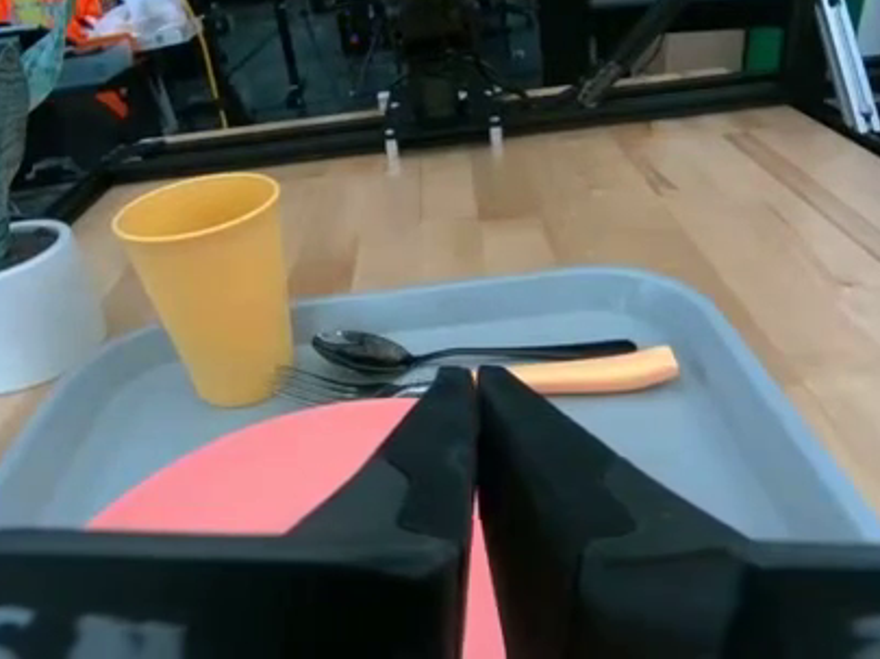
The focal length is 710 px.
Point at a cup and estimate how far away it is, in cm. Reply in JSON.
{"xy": [181, 249], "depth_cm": 31.1}
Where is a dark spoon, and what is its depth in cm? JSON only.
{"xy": [355, 351], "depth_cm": 38.6}
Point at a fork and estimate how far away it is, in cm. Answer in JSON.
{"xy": [631, 372], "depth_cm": 34.8}
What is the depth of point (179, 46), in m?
2.38
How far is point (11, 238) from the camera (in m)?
0.44
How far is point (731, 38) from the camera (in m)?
1.02
